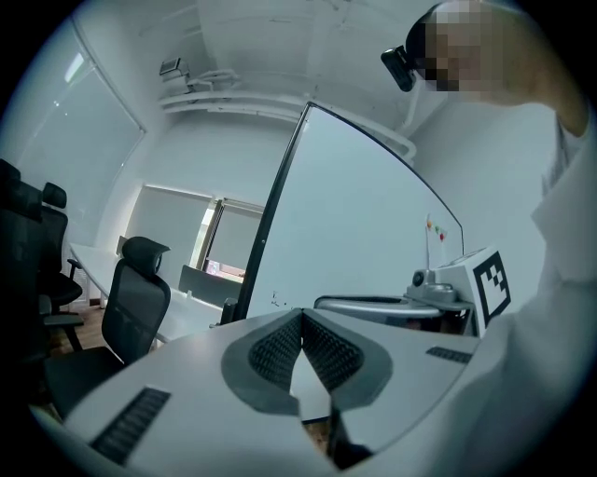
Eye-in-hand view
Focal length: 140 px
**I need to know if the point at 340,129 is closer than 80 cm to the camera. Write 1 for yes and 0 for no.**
1

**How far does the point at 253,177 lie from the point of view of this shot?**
140.0 cm or so.

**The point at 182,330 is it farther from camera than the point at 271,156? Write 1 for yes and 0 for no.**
0

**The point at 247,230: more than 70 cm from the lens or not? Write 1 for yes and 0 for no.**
1

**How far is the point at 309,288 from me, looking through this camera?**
About 25.4 cm.

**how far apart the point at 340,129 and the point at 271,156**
I'd say 132.0 cm.

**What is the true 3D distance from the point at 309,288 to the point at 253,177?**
Around 146.1 cm.

